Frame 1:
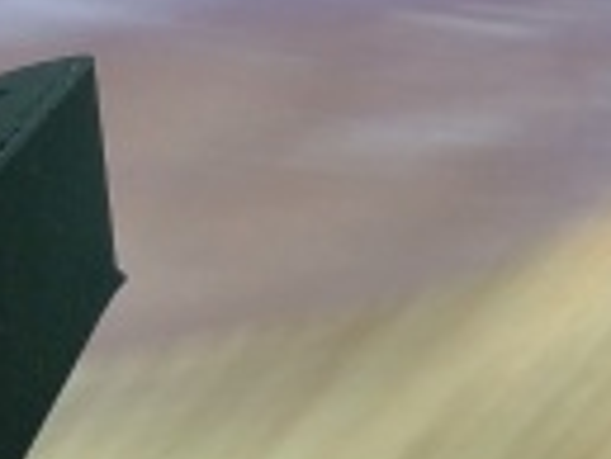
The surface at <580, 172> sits 164 mm from the camera.
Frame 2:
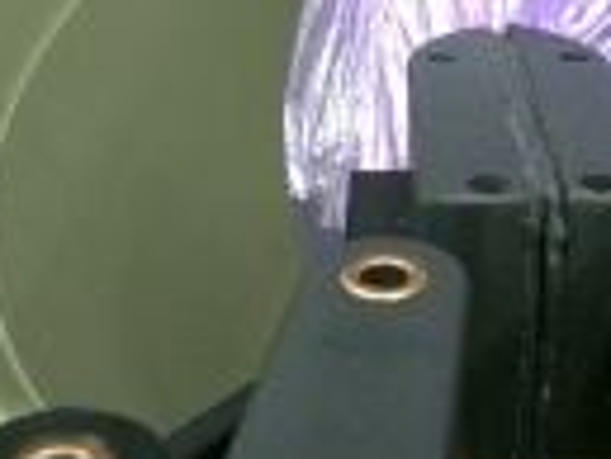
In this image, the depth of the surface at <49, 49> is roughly 218 mm.
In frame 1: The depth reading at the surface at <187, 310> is 158 mm.
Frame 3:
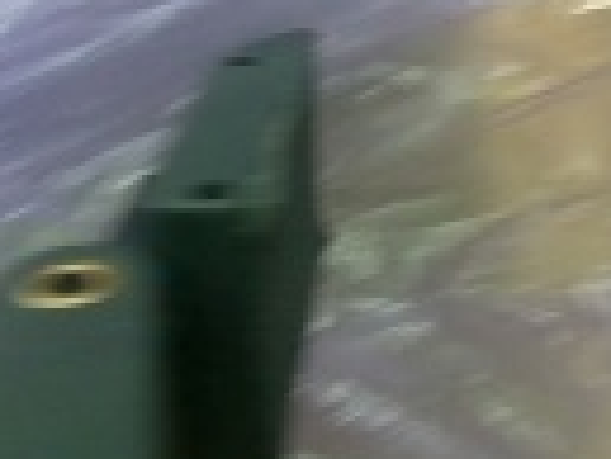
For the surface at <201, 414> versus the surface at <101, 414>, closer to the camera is the surface at <101, 414>.
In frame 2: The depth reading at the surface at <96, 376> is 202 mm.
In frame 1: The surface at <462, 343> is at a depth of 152 mm.
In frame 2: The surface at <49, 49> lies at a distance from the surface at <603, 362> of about 162 mm.
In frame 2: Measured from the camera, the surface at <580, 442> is 87 mm away.
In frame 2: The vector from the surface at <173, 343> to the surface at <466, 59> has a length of 151 mm.
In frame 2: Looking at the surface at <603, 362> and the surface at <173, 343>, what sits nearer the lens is the surface at <603, 362>.
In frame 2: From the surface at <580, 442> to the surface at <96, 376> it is 130 mm.
